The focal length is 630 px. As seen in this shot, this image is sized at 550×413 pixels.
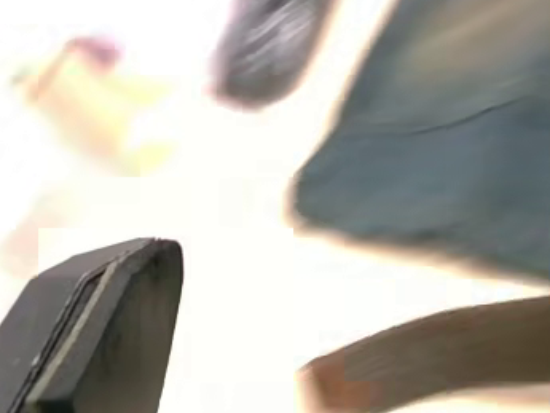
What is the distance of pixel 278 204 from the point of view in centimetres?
49.2

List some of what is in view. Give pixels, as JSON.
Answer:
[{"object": "brown strap", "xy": [471, 342]}]

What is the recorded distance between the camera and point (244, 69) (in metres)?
0.63

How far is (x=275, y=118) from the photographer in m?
0.56

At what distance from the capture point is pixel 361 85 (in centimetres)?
49.3

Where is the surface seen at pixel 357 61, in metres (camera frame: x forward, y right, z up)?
(0.520, 0.068, 0.118)

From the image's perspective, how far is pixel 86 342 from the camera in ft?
0.22

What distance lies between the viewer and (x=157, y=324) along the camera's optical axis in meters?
0.09

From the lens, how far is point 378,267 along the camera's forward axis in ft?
1.12

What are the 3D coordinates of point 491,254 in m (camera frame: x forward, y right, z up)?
(0.275, 0.097, -0.021)

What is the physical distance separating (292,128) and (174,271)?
17.59 inches

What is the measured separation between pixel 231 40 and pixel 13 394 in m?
0.60

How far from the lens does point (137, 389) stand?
0.252 ft
